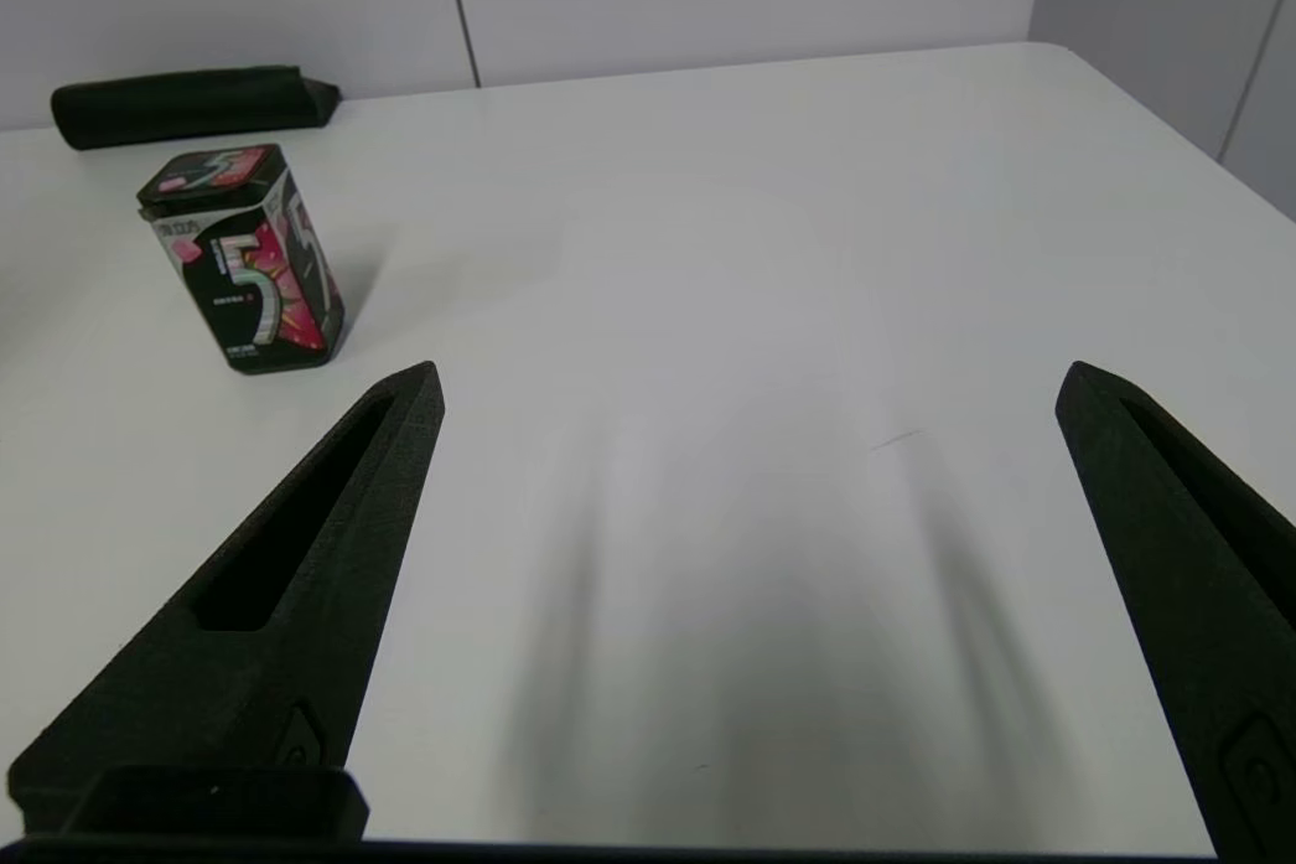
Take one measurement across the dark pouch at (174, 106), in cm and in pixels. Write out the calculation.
Physical size: about 18.1 cm
Edges: (53, 119), (340, 90)
Size in the image = sqrt((340 - 53)^2 + (119 - 90)^2) = 288 px
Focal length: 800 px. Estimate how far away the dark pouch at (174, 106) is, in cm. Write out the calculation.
Depth = focal length * physical size / size in the image = 800 * 18.1 / 288 = 50.3 cm
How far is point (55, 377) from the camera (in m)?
0.327
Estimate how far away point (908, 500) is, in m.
0.250
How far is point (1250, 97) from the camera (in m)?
0.457
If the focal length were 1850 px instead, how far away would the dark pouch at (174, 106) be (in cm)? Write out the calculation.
Depth = focal length * physical size / size in the image = 1850 * 18.1 / 288 = 116.3 cm
